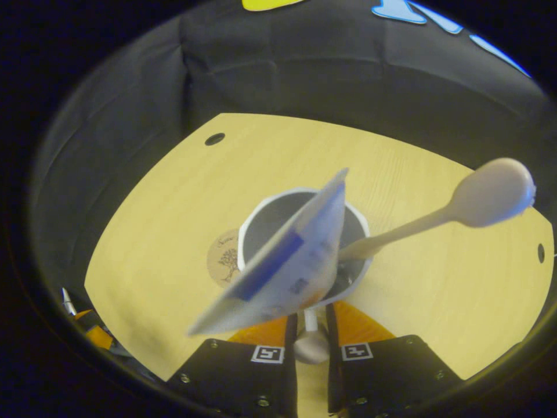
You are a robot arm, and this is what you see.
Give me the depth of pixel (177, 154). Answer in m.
About 0.410 meters
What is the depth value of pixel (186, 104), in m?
About 0.733 meters
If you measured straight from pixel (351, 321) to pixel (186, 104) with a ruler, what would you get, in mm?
About 1063 millimeters
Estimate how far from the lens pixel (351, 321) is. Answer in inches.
About 3.5 inches
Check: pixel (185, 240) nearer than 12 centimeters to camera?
No
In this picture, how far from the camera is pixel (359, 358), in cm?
About 5.0 centimeters
